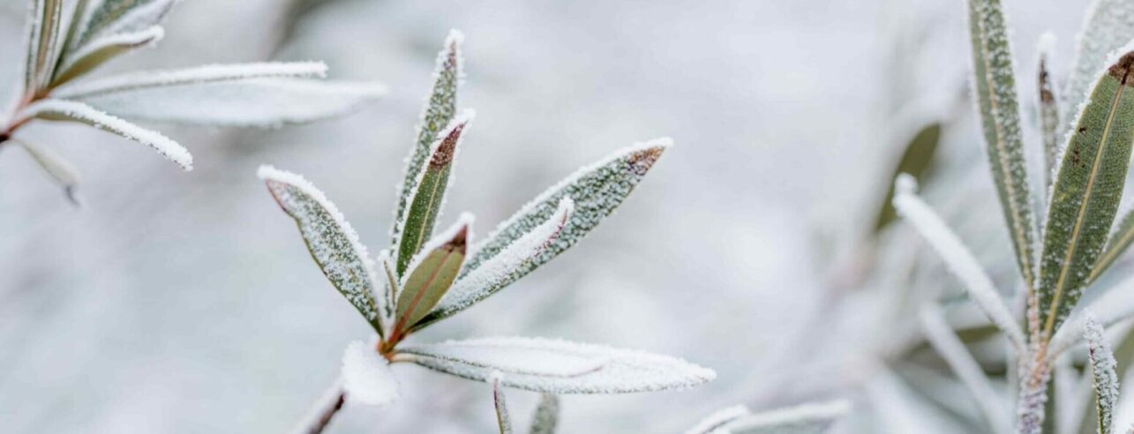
- For this image, determine the depth of the green leaf at [431, 123]. Answer in mm.
- Around 223 mm.
- What distance is the frost-covered leaf at [234, 101] from the camera at? Answer in mm.
- Roughly 243 mm from the viewpoint.
- Estimate the distance from the camera to the spot at pixel [1010, 131]. Answer in mm.
- Somewhere near 243 mm.
- The spot at pixel [342, 243] is less than 490 mm from camera, true?
- yes
